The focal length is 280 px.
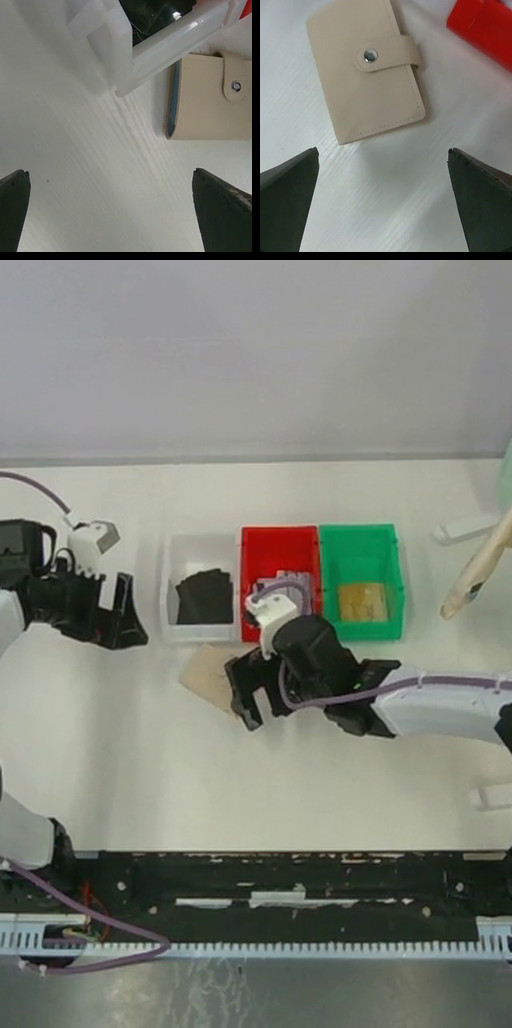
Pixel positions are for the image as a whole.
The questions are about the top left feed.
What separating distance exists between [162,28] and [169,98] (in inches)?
2.39

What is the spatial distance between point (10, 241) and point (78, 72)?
0.141 m

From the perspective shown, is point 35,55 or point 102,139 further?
point 102,139

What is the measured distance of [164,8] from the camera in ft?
0.731

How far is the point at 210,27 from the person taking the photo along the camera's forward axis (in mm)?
223

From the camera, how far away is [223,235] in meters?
0.105

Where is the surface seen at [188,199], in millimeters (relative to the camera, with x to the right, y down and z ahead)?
(61, 73, 279)

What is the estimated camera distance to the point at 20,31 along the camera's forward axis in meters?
0.204

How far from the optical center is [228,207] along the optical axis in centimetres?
10.1

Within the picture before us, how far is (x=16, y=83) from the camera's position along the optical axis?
0.207m

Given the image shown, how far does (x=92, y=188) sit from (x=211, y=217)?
139mm

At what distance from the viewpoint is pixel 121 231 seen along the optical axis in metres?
0.256

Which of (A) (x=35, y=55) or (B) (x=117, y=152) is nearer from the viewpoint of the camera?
(A) (x=35, y=55)

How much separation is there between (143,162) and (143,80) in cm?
8.0

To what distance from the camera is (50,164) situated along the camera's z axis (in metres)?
0.223

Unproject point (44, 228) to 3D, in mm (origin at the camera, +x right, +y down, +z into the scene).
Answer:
(-68, 85, 228)

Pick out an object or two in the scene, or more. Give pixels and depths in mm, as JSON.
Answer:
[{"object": "white bin", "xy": [158, 40], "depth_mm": 204}]

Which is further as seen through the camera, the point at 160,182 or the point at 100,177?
the point at 160,182
